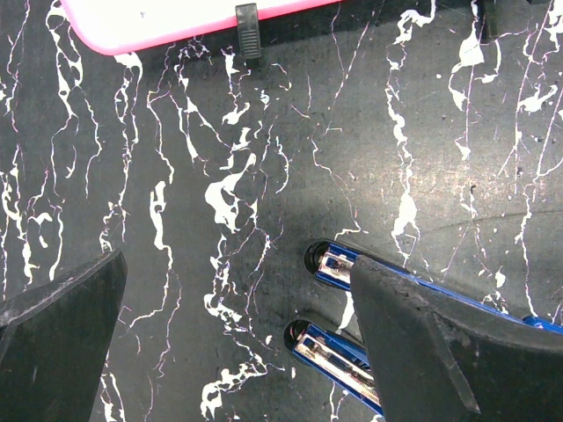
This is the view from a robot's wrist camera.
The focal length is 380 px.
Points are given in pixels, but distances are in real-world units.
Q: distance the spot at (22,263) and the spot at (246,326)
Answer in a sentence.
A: The vector from the spot at (22,263) to the spot at (246,326) has a length of 205 mm.
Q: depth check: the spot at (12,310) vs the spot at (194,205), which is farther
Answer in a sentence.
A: Between the spot at (12,310) and the spot at (194,205), the greater distance from the camera belongs to the spot at (194,205).
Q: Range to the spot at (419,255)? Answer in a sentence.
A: The range from the camera to the spot at (419,255) is 257 mm.
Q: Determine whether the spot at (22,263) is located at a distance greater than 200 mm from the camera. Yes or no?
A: yes
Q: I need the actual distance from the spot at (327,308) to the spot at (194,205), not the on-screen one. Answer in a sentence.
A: The distance separating the spot at (327,308) and the spot at (194,205) is roughly 121 mm.
